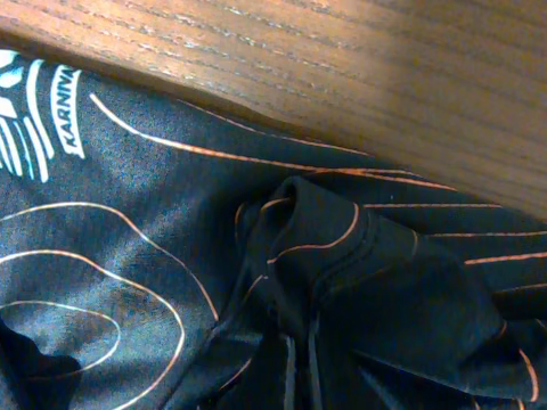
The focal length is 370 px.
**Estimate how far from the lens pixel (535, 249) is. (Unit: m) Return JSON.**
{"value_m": 0.086}

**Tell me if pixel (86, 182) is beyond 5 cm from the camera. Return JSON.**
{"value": true}

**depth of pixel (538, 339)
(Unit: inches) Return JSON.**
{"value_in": 3.3}

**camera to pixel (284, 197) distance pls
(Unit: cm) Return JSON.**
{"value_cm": 8.4}

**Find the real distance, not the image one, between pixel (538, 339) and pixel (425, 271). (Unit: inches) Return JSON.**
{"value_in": 1.3}

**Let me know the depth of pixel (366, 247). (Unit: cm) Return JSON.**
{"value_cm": 8.4}

